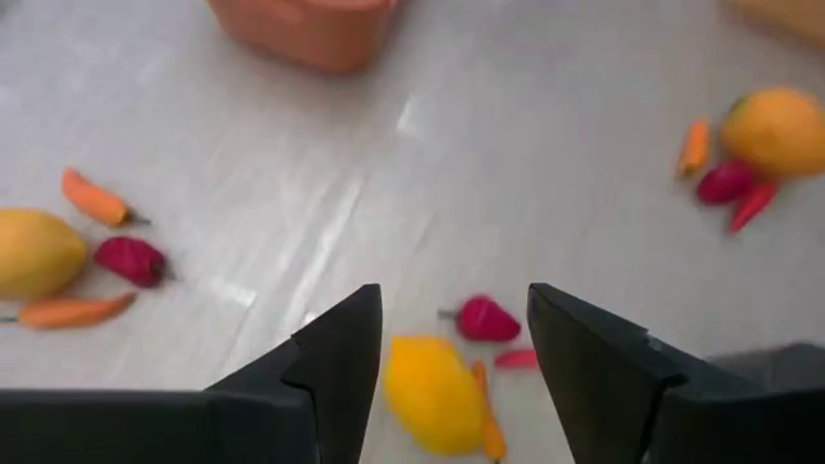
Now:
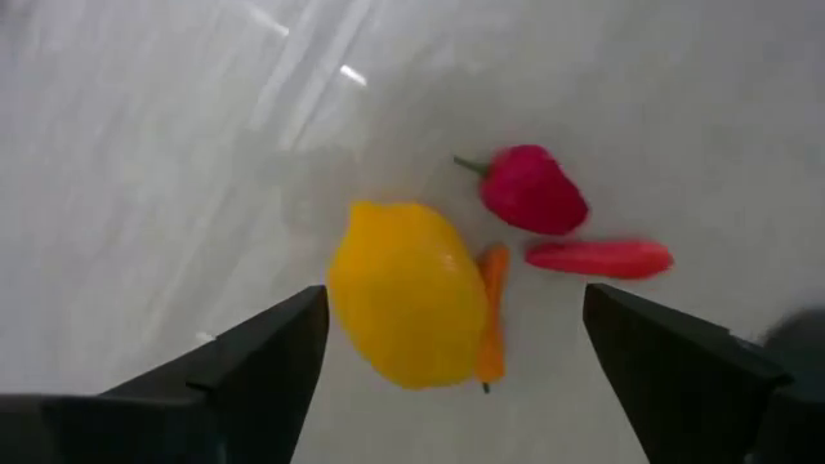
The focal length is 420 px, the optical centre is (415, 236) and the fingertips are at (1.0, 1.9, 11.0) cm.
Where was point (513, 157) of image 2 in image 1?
[473, 303]
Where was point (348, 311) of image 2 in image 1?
[399, 404]
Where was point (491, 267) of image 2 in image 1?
[479, 377]
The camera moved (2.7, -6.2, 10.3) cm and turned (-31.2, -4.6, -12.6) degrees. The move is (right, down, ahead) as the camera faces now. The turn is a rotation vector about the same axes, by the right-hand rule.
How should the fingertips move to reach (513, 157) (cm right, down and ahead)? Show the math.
Same point in image 1: (473, 303)
Lens distortion: small
With the camera's turn undone = (473, 303) rotated by (31.2, 4.6, 12.6) degrees = (522, 83)
Shift in y = 83 - 157 = -74 px
Pixels from centre = 83 - 236 = -153 px
Depth = (focal length · move down - pixels from centre · move ahead) / shift = (420 · (-6.2) - (-153) · 10.3) / (-74) = (-2604 - (-1575.9)) / (-74) = -1028.1 / (-74) = 13.9 cm
Right of the camera = (x - centre x) · depth / focal length = (513 - 415) · 13.9 / 420 = 3.2 cm
Down from the camera = (y - centre y) · depth / focal length = (157 - 236) · 13.9 / 420 = -2.6 cm
From the fingertips = (right, down, depth) - fingertips = (3.2, -2.6, 13.9) - (1.0, 1.9, 11.0) = (2.2, -4.5, 2.9) cm
Would closing now pinch that exact spot? no
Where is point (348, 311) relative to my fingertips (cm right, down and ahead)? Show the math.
Same point in image 1: (399, 404)
Lens distortion: small
With the camera's turn undone = (399, 404) rotated by (31.2, 4.6, 12.6) degrees = (424, 165)
Shift in y = 165 - 311 = -146 px
Pixels from centre = 165 - 236 = -71 px
Depth = (focal length · move down - pixels from centre · move ahead) / shift = (420 · (-6.2) - (-71) · 10.3) / (-146) = (-2604 - (-731.3)) / (-146) = -1872.7 / (-146) = 12.8 cm
Right of the camera = (x - centre x) · depth / focal length = (348 - 415) · 12.8 / 420 = -2.0 cm
Down from the camera = (y - centre y) · depth / focal length = (311 - 236) · 12.8 / 420 = 2.3 cm
From the fingertips = (right, down, depth) - fingertips = (-2.0, 2.3, 12.8) - (1.0, 1.9, 11.0) = (-3.0, 0.4, 1.8) cm
Would closing now pinch that exact spot? no
